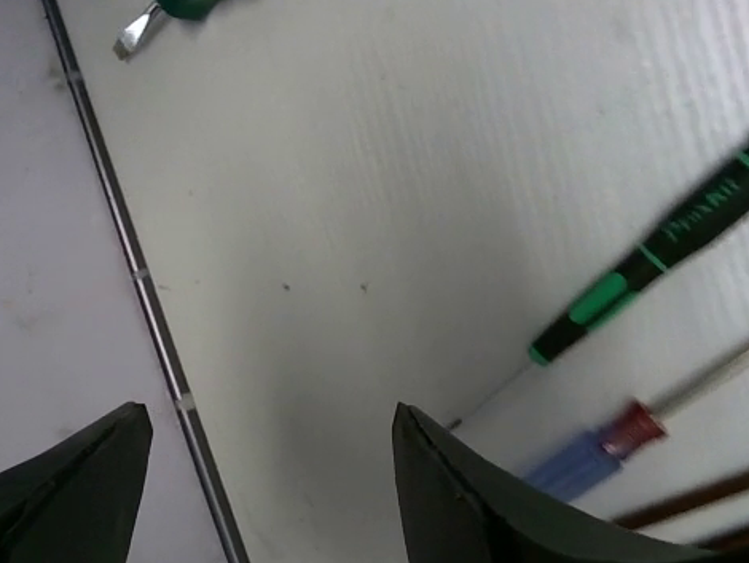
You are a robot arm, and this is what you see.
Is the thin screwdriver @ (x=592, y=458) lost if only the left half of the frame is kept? Yes.
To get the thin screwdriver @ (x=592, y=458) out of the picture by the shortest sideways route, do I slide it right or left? Right.
